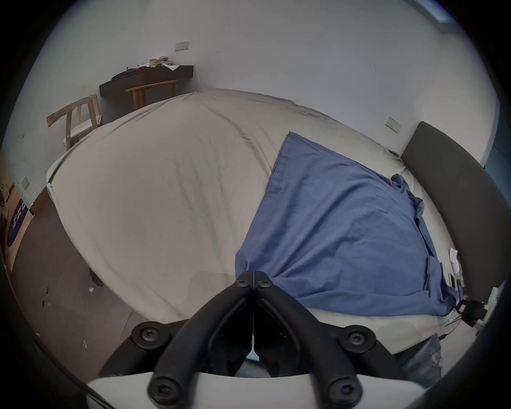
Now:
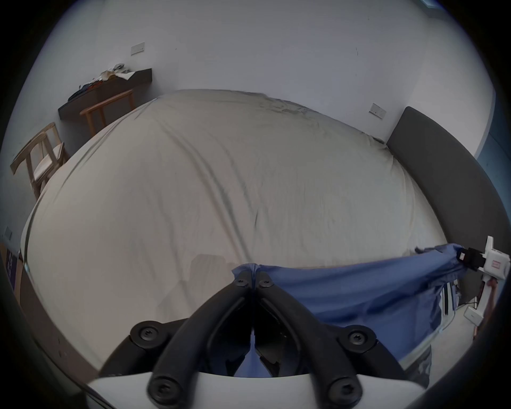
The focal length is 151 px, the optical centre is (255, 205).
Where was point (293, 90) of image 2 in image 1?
[317, 99]
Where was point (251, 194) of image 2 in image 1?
[279, 151]
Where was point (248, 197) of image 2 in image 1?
[277, 152]
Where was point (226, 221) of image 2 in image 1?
[260, 159]
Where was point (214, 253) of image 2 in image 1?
[250, 173]
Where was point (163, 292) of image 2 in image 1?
[202, 189]
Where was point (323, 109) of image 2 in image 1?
[343, 119]
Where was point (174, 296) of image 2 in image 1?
[211, 193]
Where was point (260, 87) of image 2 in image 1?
[288, 94]
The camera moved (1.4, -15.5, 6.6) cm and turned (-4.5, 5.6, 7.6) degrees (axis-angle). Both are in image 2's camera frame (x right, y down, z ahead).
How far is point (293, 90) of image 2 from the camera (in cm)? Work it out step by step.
Same point in image 1: (317, 99)
Lens distortion: too large to triangulate
Depth by eye ≈ 93.9 cm
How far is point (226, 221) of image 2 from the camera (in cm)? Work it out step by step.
Same point in image 1: (260, 159)
Lens distortion: small
Without the rotation = (260, 159) rotated by (4.5, -5.6, -7.6) degrees = (238, 146)
Disparity in y = 146 − 221 = -75 px
Pixels from centre = 146 − 205 = -59 px
Depth = (focal length × move down − pixels from centre × move ahead) / disparity = (151 × (-15.5) − (-59) × 6.6) / (-75) = (-2340.5 − (-389.4)) / (-75) = -1951.1 / (-75) = 26.0 cm
